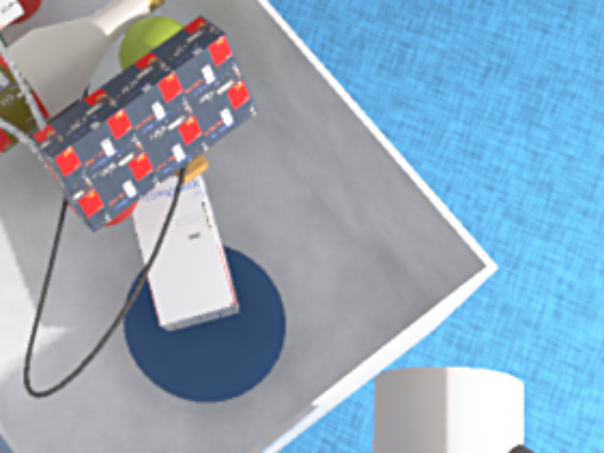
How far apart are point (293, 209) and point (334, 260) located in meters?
0.064

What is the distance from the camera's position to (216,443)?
4.384ft

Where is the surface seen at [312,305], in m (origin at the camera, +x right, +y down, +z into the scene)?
(0.009, 0.076, 1.389)

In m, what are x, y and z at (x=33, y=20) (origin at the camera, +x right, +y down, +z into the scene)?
(-0.273, -0.210, 1.434)

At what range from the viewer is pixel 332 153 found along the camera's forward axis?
1.320 meters

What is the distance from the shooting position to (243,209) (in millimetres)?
1408

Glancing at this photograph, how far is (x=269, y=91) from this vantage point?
4.429 ft

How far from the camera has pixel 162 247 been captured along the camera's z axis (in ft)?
4.224

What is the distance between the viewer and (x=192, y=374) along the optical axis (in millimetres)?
1344

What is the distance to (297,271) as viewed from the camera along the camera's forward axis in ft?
4.584

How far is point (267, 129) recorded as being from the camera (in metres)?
1.420
